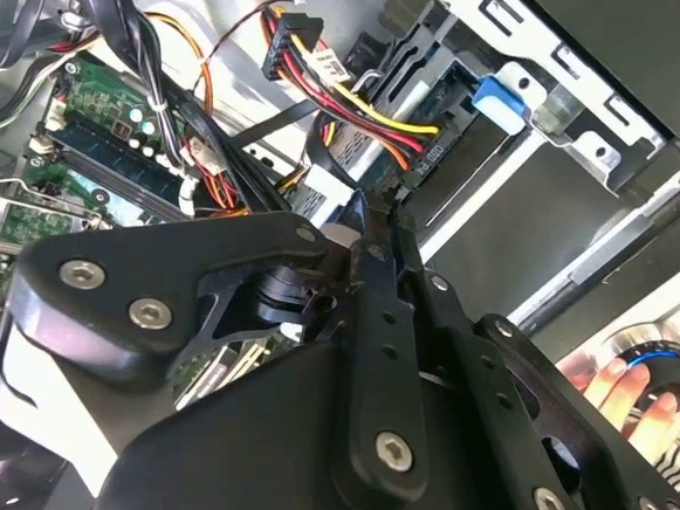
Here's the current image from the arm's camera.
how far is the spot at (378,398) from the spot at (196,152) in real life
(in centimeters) 21.1 centimetres.
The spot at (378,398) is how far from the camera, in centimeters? 7.0 centimetres.
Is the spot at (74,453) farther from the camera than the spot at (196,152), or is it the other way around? The spot at (196,152).
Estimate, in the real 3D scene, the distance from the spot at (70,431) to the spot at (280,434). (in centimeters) 3.0 centimetres.
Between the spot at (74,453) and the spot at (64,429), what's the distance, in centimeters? 0.4 centimetres.
